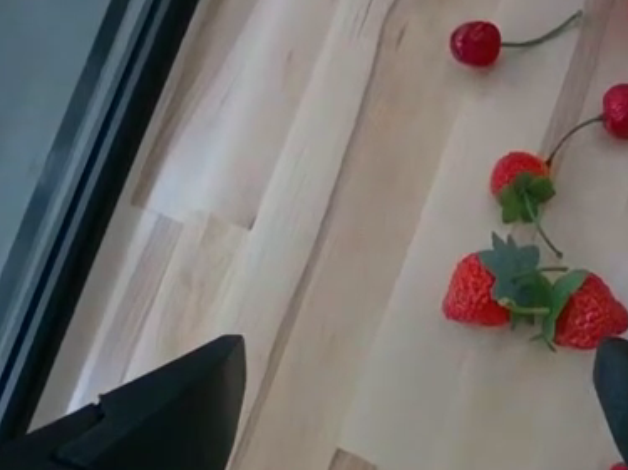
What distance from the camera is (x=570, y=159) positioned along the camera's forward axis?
0.24 m

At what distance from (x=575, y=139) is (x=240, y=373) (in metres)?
0.21

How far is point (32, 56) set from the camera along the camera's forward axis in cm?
185.0

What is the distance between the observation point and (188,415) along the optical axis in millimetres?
82

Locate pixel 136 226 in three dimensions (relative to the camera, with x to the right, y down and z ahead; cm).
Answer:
(-10.5, -0.4, 33.7)

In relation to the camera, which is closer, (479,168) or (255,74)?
(479,168)

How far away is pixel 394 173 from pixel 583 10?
0.12 meters

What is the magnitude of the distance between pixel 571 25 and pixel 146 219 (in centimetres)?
25.5

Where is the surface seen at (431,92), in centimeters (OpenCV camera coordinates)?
(6.1, -7.3, 27.8)

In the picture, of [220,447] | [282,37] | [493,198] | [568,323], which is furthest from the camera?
[282,37]

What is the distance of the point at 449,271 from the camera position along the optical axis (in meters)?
0.25

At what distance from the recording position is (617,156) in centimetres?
23.3

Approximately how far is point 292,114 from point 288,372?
14.1 centimetres

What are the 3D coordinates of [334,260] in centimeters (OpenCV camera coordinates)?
(1.1, 1.3, 27.9)

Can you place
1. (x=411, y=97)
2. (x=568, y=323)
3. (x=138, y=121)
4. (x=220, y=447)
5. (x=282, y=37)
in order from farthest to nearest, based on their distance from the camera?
(x=138, y=121) > (x=282, y=37) > (x=411, y=97) > (x=568, y=323) > (x=220, y=447)

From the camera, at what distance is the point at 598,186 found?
0.23m

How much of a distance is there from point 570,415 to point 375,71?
0.647 ft

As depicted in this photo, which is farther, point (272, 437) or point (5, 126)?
point (5, 126)

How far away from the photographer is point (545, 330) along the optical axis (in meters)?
0.21

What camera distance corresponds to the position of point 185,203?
1.070 feet

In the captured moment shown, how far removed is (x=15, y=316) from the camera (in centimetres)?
33.7

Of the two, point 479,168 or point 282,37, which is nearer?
point 479,168

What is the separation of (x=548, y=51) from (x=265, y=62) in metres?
0.16
